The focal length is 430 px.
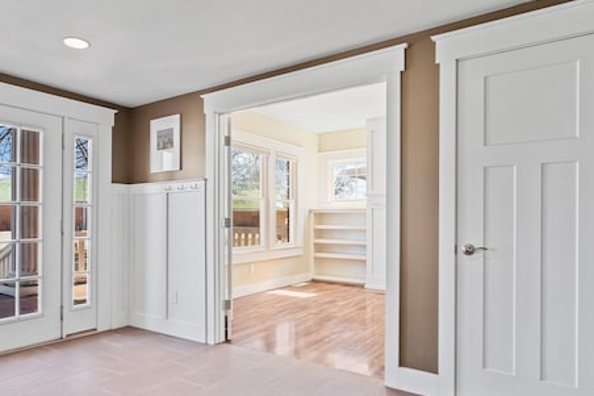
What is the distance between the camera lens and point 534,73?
8.39 ft

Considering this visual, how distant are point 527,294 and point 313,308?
3.13 m

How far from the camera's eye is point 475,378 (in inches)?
104

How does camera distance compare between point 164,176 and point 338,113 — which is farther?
point 338,113

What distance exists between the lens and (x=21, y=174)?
11.6 feet

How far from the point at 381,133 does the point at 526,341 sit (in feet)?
14.3

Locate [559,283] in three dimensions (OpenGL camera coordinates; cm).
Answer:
(142, -47, -246)

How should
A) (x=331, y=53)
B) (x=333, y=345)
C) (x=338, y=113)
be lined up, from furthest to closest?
1. (x=338, y=113)
2. (x=333, y=345)
3. (x=331, y=53)

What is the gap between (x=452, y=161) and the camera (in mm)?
2744

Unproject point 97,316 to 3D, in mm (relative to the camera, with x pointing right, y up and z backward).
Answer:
(-1981, -1175, -4093)

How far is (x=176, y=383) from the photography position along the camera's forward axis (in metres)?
2.86

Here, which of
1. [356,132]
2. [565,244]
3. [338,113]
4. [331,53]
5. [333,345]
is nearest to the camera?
[565,244]

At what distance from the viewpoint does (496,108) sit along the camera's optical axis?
8.72 ft

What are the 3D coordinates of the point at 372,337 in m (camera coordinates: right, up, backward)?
(0.70, -1.32, -4.09)

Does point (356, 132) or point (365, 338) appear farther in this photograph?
point (356, 132)

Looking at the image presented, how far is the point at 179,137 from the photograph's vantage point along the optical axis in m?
4.15

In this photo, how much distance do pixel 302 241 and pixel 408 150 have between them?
4567 millimetres

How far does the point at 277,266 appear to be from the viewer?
22.2 feet

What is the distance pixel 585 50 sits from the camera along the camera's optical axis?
95.7 inches

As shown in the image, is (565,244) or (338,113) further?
(338,113)

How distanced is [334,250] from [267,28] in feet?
17.0

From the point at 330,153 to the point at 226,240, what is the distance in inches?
159

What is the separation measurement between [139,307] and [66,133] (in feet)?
6.10
